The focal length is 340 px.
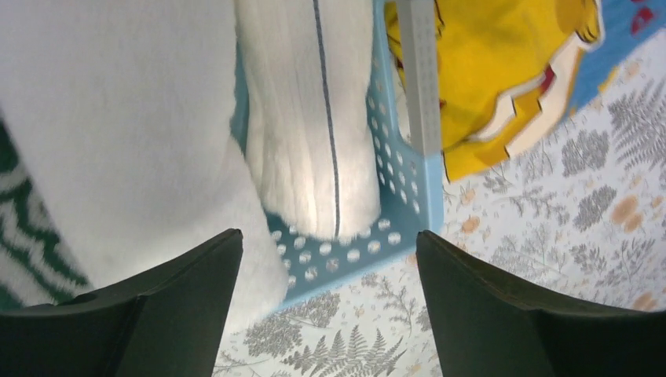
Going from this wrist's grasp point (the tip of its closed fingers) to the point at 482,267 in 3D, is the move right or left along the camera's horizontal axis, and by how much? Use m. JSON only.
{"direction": "right", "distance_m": 0.046}

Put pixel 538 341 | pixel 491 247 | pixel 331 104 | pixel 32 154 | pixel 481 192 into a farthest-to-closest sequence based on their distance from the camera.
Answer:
pixel 491 247 > pixel 481 192 > pixel 331 104 > pixel 32 154 > pixel 538 341

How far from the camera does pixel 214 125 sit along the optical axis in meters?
0.15

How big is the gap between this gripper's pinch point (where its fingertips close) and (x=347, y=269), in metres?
0.07

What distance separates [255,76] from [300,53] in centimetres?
2.6

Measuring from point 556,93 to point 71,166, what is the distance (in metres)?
0.28

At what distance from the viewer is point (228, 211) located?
0.17 metres

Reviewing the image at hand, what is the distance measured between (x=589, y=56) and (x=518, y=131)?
6.7cm

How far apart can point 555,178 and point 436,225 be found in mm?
227

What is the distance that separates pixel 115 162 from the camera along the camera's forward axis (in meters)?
0.13

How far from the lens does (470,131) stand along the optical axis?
232 millimetres

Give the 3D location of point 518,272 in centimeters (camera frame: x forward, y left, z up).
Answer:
(41.3, -22.7, -9.9)

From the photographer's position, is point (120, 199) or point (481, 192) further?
point (481, 192)

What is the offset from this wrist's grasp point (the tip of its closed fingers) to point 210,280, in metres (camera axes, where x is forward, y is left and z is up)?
(-0.037, 0.039, -0.010)

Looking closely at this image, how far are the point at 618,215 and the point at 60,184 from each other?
552 mm

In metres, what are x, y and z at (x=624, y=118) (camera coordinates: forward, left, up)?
(0.344, -0.299, 0.075)

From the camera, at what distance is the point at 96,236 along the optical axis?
143mm

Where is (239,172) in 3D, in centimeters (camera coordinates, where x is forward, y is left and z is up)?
(17.7, 5.0, 1.0)

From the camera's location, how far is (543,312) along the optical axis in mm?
61

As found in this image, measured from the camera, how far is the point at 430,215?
203mm

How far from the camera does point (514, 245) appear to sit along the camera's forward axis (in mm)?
385

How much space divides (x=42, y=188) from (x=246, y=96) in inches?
4.12

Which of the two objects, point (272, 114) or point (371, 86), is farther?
point (371, 86)

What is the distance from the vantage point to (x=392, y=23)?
0.18m

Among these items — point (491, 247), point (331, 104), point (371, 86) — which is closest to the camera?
point (331, 104)

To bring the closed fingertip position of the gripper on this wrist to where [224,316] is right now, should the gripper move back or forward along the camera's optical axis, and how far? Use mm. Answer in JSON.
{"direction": "back", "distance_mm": 23}
